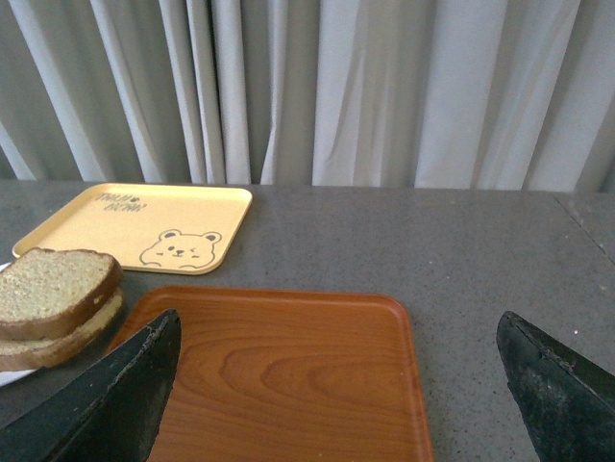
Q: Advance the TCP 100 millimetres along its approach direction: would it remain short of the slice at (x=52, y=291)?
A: Yes.
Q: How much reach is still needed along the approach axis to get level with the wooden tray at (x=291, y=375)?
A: ~17.3 centimetres.
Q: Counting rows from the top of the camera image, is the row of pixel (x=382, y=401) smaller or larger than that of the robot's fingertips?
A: Larger.
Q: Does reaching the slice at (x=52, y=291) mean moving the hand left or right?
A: Left.
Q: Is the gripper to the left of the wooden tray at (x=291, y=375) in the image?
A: No.
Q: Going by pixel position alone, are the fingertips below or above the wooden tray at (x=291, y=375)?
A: Above.
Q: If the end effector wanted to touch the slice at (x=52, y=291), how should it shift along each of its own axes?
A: 25.2 centimetres to the left, then 15.7 centimetres down, then 21.0 centimetres forward.
